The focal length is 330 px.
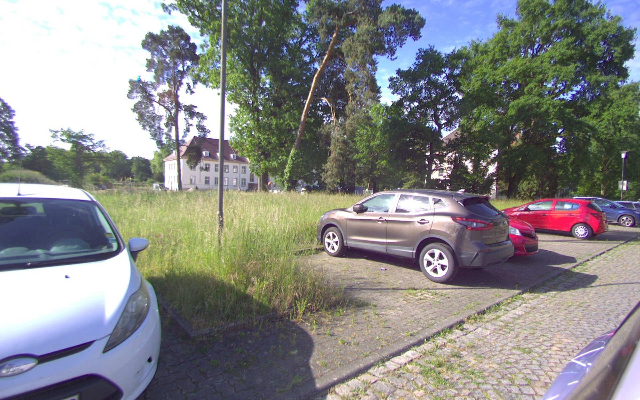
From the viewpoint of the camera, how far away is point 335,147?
1138 inches

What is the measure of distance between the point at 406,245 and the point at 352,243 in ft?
4.55

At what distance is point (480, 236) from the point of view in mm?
5453

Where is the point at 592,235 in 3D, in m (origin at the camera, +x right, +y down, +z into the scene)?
(10.83, 1.49, 12.93)

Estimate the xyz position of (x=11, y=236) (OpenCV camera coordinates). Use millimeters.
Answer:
(-3511, 443, 3814)

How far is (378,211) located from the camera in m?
6.92

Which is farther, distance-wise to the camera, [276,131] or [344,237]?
[276,131]

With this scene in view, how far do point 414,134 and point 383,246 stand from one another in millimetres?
32540

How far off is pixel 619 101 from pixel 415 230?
139 feet

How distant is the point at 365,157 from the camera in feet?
193

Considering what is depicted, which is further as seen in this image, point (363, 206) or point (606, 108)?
point (606, 108)

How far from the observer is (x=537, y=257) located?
318 inches

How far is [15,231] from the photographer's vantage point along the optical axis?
3830 mm

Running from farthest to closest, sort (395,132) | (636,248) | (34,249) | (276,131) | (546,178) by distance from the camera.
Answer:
(546,178), (395,132), (276,131), (636,248), (34,249)

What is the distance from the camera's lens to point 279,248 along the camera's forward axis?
763cm

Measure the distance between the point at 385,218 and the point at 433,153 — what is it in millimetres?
34083

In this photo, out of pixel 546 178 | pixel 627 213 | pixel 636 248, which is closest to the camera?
pixel 636 248

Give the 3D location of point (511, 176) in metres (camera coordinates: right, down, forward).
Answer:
(25.46, -2.52, 43.14)

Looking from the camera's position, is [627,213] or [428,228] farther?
[627,213]

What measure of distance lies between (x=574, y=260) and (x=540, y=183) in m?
55.2

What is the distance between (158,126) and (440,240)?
1784 inches

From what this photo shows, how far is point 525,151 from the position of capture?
3828 centimetres

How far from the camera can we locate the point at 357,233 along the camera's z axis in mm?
7216
